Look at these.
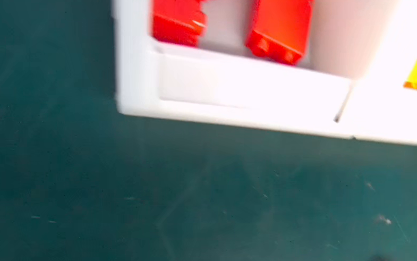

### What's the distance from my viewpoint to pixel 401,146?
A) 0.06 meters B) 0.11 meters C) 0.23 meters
C) 0.23 meters

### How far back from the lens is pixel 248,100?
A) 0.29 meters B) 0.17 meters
B) 0.17 meters

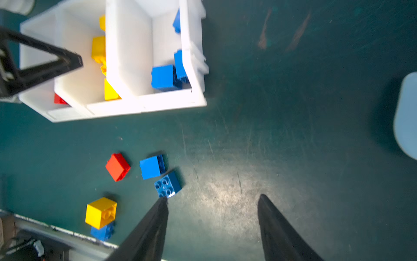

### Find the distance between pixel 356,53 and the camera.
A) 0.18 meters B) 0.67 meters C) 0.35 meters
A) 0.18 meters

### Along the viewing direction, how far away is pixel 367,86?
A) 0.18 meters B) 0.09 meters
A) 0.18 meters

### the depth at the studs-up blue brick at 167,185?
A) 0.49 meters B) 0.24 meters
B) 0.24 meters

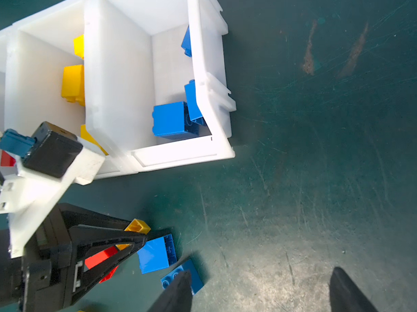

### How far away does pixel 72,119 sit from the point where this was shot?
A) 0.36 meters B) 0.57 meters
A) 0.36 meters

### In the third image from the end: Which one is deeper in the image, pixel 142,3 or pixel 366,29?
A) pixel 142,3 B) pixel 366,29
B) pixel 366,29

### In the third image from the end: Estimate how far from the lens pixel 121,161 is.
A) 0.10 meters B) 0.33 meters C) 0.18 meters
C) 0.18 meters

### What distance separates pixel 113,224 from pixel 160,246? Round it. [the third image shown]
0.06 meters

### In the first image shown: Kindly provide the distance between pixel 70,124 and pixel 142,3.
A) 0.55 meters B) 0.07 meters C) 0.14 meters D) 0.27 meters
B) 0.07 meters

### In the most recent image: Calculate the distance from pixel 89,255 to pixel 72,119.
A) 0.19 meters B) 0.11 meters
A) 0.19 meters

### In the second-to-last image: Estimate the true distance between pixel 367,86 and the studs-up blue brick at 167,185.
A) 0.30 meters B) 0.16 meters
A) 0.30 meters

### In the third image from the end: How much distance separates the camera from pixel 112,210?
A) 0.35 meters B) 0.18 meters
B) 0.18 meters

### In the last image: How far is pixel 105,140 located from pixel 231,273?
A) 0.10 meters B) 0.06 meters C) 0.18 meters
C) 0.18 meters

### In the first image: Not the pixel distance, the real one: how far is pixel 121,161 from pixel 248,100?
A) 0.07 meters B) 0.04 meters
A) 0.07 meters

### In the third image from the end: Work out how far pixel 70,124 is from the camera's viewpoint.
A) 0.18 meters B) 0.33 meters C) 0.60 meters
A) 0.18 meters

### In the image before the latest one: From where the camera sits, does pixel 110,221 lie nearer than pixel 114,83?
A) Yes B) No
B) No

